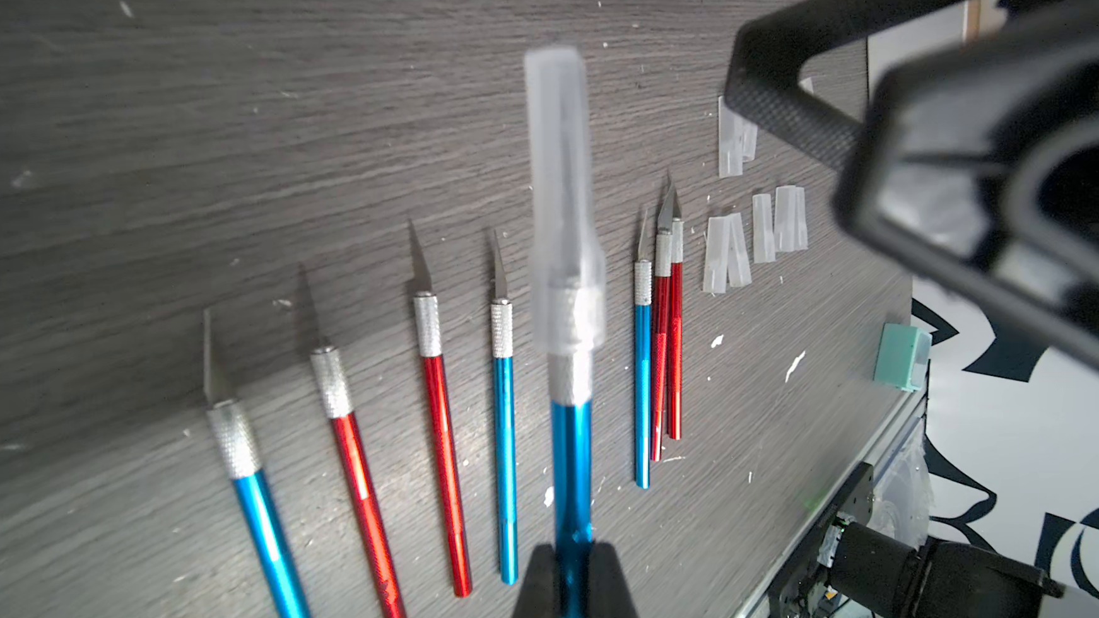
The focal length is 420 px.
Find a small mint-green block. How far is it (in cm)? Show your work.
Location: (905, 342)
Endpoints: (897, 388), (908, 326)
Size in pixels = √((908 − 897)² + (388 − 326)²) = 63 px
Actual size ≈ 6.1 cm
Distance = focal length × actual size / size in pixels = 420 × 6.1 / 63 = 40.7 cm
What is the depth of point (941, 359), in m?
0.543
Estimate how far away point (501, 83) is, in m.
0.153
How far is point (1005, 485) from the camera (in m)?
0.549
